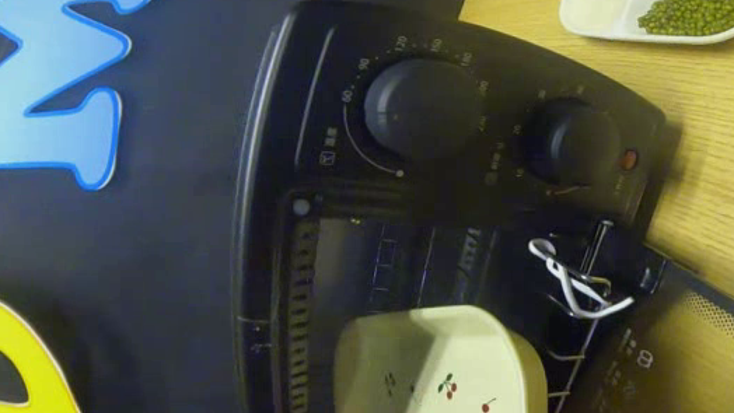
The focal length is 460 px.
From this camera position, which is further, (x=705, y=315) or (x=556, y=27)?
(x=556, y=27)

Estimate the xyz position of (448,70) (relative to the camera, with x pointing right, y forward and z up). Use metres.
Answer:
(0.022, 0.131, 0.048)

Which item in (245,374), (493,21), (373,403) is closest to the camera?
(245,374)

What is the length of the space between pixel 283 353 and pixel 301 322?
1.5 cm

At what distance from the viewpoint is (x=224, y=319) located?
21.04 inches

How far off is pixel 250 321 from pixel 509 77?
5.20 inches

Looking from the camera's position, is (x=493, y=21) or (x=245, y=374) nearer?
(x=245, y=374)

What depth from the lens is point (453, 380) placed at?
0.535ft

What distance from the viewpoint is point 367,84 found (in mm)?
135

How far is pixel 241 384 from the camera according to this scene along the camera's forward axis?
0.162 metres

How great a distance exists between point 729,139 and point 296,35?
7.29 inches

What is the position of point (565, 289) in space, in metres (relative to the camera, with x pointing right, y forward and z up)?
(0.077, 0.161, -0.036)

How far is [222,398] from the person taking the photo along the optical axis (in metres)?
0.588

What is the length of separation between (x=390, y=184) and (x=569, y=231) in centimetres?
8.9

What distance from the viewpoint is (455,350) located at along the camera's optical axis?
0.544 ft

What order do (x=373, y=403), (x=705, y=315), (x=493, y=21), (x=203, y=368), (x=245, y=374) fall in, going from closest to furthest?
(x=705, y=315), (x=245, y=374), (x=373, y=403), (x=493, y=21), (x=203, y=368)

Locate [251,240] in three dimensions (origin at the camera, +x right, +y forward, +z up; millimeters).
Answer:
(-39, 147, -11)

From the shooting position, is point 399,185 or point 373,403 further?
point 373,403

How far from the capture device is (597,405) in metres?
0.169

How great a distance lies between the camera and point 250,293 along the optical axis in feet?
0.501

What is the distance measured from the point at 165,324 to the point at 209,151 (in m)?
0.246

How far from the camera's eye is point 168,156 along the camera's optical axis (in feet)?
1.400

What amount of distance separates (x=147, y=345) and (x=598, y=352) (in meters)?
0.553
